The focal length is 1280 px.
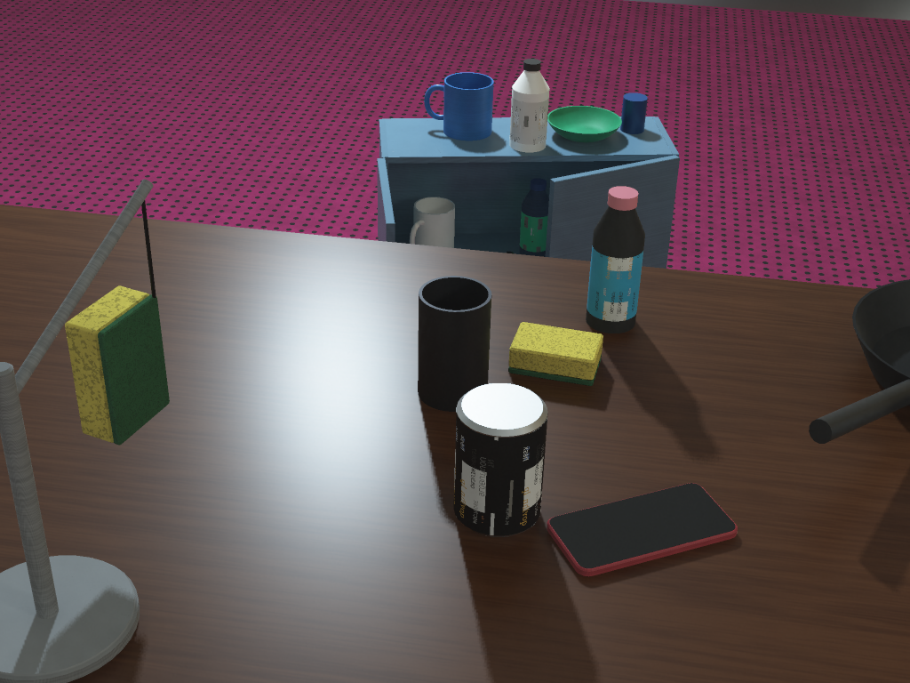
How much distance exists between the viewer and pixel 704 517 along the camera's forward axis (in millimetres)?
1083

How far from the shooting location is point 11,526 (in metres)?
1.064

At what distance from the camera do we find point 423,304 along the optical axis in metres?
1.178

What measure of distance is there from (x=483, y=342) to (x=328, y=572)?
282 millimetres

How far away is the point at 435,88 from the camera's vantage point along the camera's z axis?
2.303 meters

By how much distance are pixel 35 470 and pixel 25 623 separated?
0.209 metres

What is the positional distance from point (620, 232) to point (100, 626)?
0.636 meters

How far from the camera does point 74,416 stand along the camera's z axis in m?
1.200

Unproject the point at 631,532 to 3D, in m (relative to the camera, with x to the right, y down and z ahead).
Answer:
(0.146, 0.158, 1.064)

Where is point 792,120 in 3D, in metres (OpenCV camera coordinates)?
(1.153, -0.755, 4.387)

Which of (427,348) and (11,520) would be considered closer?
(11,520)

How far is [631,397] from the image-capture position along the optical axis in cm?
124.8

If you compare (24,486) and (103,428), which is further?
(103,428)

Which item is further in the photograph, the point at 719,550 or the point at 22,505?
the point at 719,550

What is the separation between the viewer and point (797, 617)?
994mm

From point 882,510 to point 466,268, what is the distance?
1.819 feet

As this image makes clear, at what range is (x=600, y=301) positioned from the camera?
4.381 ft
